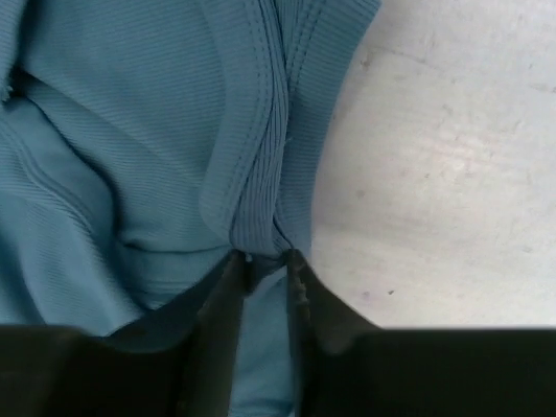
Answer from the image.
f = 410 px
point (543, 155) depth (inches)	5.3
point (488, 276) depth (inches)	6.4
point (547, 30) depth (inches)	4.6
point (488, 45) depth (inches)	4.8
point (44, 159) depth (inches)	6.0
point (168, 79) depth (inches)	5.6
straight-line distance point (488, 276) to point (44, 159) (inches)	7.0
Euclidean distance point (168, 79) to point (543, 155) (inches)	5.1
